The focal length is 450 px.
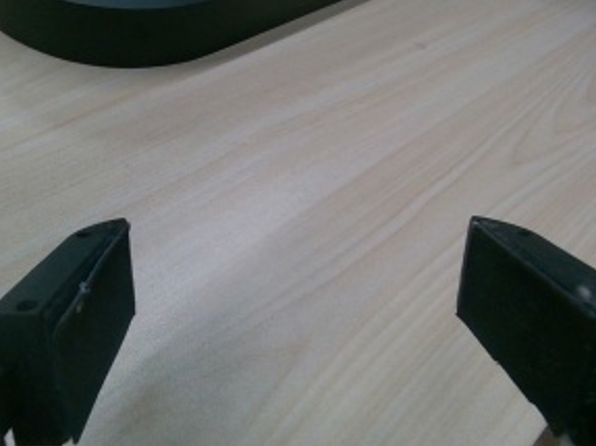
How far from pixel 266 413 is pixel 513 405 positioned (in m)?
0.085

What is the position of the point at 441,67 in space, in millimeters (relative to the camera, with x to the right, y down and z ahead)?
(75, -83, 246)

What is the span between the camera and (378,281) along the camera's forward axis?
0.559 feet

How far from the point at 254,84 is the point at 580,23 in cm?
23.5

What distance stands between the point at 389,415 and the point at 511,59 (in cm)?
21.6

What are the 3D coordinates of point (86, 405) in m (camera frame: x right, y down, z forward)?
(-0.036, 0.031, 0.073)

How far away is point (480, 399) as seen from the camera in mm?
158

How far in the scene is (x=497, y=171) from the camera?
216mm

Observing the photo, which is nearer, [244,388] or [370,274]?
[244,388]

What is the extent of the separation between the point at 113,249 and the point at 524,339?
0.076 m

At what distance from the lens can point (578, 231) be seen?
21.0 cm

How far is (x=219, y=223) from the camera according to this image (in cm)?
16.5

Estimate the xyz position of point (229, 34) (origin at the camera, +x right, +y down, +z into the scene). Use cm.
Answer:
(-3.2, -8.8, 20.6)

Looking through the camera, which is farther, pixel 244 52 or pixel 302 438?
pixel 244 52

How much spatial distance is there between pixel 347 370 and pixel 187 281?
0.061 meters

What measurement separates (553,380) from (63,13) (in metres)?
0.190

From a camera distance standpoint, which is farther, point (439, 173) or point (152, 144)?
point (439, 173)

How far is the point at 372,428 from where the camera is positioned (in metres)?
0.144

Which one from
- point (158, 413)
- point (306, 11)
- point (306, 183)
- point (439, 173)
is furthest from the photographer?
point (306, 11)

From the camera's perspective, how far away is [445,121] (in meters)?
0.225

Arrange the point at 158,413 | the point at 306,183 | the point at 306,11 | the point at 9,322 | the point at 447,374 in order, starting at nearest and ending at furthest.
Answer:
the point at 9,322 → the point at 158,413 → the point at 447,374 → the point at 306,183 → the point at 306,11

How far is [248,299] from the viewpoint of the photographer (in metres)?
0.153

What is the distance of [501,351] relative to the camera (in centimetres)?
8.8
